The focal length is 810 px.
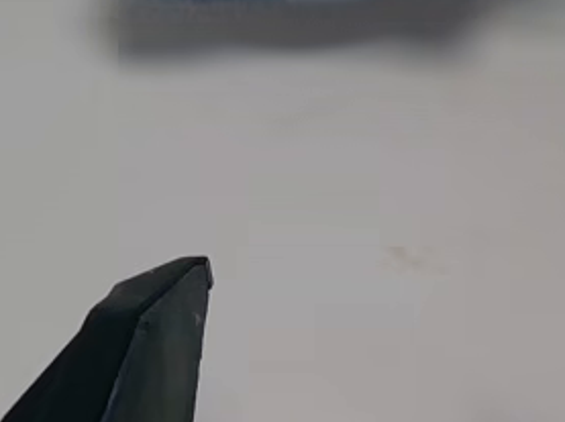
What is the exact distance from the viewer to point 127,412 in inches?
3.54

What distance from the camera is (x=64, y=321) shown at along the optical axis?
0.198 meters

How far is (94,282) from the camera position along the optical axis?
0.206 meters

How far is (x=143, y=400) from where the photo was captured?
95 mm
